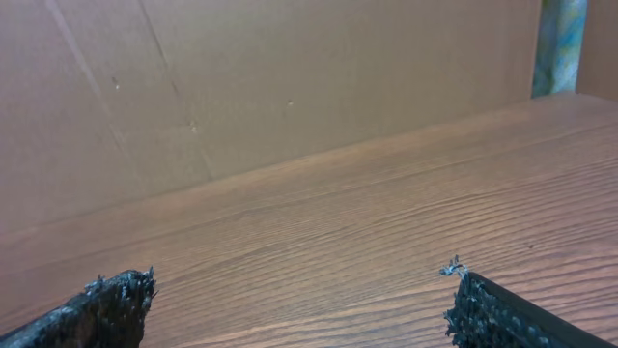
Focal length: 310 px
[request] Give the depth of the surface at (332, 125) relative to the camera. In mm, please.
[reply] It's roughly 613 millimeters from the lens.
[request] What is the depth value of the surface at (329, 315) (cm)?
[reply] The depth is 29.4 centimeters.
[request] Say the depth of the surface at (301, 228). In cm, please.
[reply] Approximately 42.4 centimeters.
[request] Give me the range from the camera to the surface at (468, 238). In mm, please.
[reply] It's 337 millimeters away.
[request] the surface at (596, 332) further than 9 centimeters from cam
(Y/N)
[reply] Y
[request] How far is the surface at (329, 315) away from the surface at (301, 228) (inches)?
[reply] Estimated: 5.8 inches.
